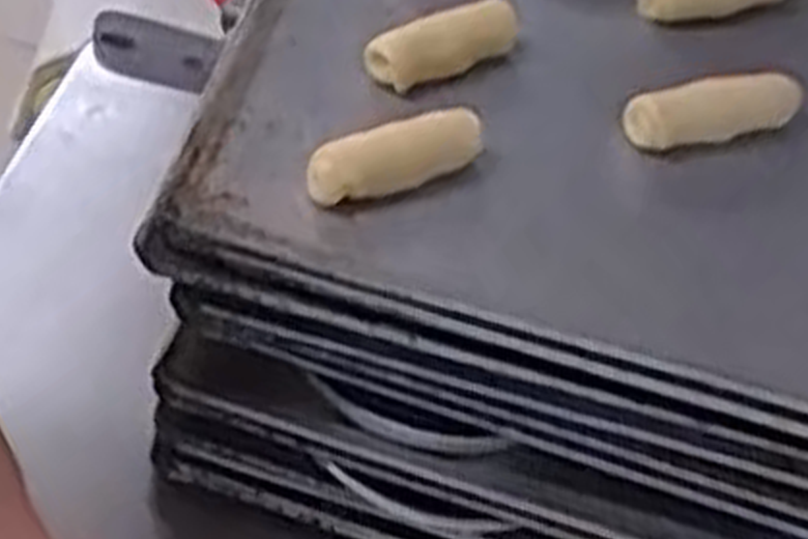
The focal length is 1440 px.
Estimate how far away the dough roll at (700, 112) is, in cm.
67.0
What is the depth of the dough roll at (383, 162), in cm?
61.5
